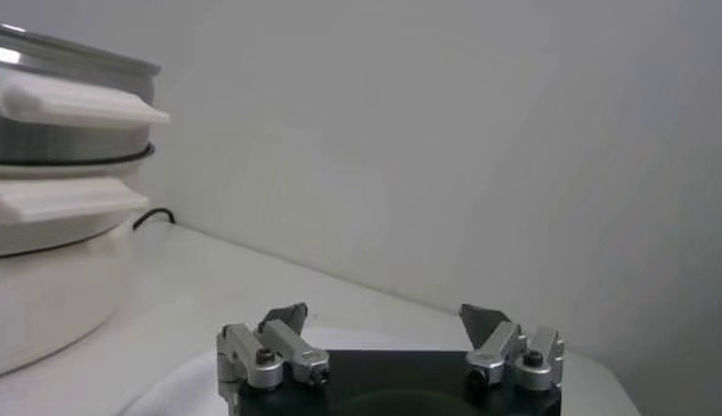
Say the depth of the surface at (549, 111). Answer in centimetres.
46
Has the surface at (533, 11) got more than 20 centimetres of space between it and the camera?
yes
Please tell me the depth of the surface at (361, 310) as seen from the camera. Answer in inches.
19
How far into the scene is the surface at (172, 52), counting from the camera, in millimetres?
585
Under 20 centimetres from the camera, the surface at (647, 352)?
no
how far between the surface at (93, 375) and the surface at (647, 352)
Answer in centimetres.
57
